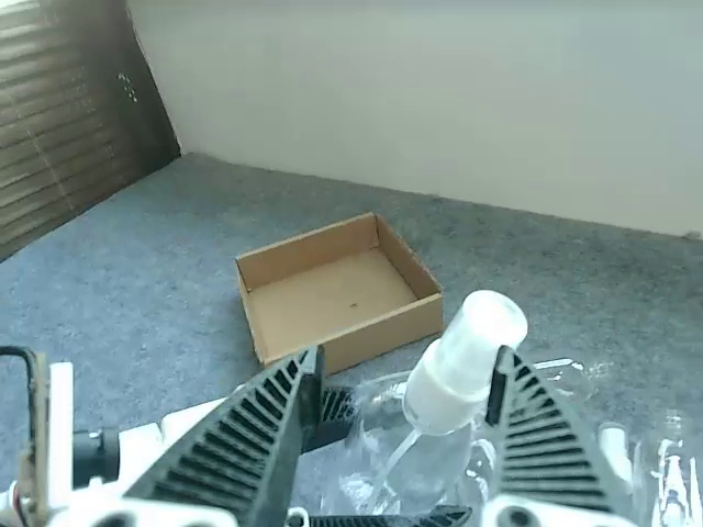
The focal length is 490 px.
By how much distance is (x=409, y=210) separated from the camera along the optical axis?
1.919 ft

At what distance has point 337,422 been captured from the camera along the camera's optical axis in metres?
0.21

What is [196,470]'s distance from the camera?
0.09 meters

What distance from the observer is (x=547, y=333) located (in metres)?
0.41

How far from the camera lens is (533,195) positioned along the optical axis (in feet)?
1.76

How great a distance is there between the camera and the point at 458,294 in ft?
1.51

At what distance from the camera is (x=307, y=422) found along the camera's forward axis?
11.7 centimetres

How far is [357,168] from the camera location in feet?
2.12

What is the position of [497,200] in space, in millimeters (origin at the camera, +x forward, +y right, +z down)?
(563, 151, -73)

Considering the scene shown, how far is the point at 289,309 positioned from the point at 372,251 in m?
0.11

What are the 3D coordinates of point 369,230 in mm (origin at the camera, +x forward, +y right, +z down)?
(521, 6, -36)

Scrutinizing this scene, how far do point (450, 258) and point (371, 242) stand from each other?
0.281ft

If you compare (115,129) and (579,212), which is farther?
(115,129)

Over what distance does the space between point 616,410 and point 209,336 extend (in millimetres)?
347

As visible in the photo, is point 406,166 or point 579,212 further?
point 406,166

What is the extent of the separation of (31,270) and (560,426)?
0.68m

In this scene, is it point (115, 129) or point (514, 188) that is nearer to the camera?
point (514, 188)
